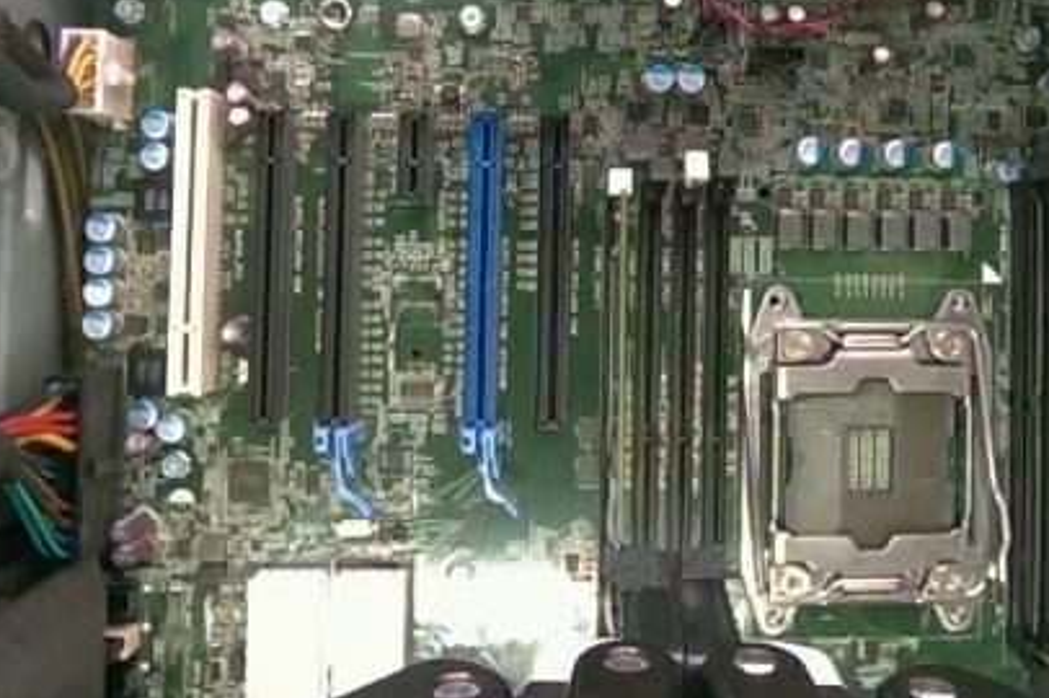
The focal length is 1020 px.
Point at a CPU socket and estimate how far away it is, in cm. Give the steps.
Pixel: (869, 471)
Opposite edges: (874, 321), (874, 598)
Size in pixels = 598 − 321 = 277 px
True size ≈ 8.2 cm
Distance = focal length × true size / size in pixels = 1020 × 8.2 / 277 = 30.2 cm
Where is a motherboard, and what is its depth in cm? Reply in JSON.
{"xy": [497, 290], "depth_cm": 29.9}
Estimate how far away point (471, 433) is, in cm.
28.9
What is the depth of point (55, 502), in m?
0.266
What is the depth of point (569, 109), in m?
0.308
